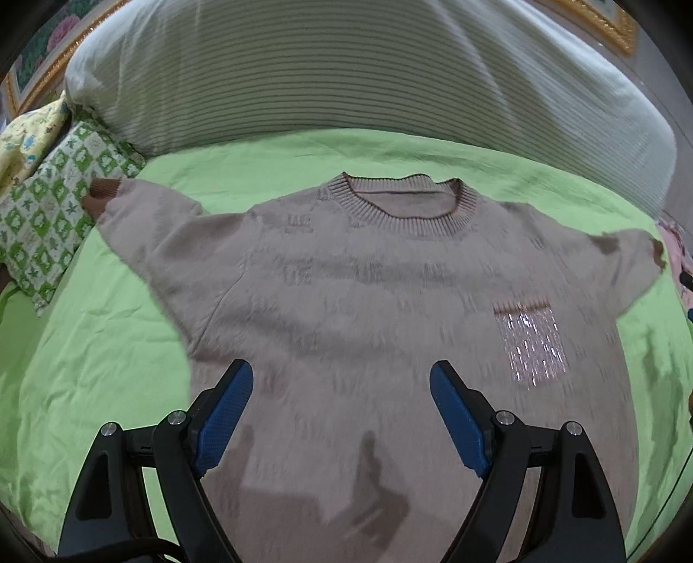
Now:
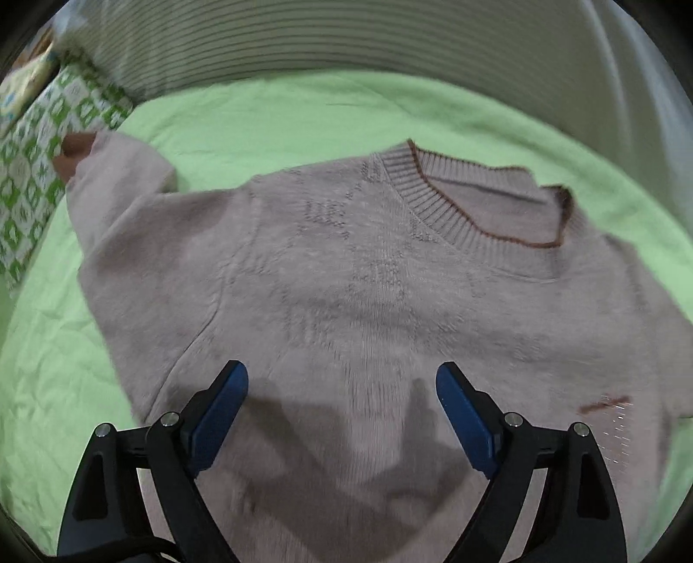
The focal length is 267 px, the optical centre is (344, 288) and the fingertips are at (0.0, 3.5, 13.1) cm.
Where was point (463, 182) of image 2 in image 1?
[379, 191]
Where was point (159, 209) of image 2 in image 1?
[199, 223]
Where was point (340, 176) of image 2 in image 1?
[305, 199]
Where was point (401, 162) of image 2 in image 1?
[339, 186]
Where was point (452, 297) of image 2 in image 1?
[379, 256]
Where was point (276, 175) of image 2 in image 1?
[267, 203]
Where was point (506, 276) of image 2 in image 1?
[414, 239]
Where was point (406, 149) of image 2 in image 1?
[342, 178]
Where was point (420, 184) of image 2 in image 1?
[352, 196]
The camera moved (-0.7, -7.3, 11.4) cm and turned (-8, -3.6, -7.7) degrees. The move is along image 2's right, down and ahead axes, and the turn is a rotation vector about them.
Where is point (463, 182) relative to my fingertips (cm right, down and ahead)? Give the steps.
In image 1: (379, 191)
Lens distortion: too large to triangulate
Depth by eye ≈ 16.3 cm
Right of the camera ≈ 8.3 cm
Down from the camera ≈ -7.5 cm
From the fingertips = (right, down, depth) - fingertips = (8.3, -7.5, 16.3) - (0.0, 3.5, 13.1) = (8.3, -11.0, 3.2) cm
Between the fingers? no
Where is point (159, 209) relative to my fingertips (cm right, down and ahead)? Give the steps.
In image 1: (199, 223)
Lens distortion: too large to triangulate
Depth by eye ≈ 16.1 cm
Right of the camera ≈ -14.0 cm
Down from the camera ≈ -6.0 cm
From the fingertips = (right, down, depth) - fingertips = (-14.0, -6.0, 16.1) - (0.0, 3.5, 13.1) = (-14.0, -9.5, 3.0) cm
Between the fingers? no
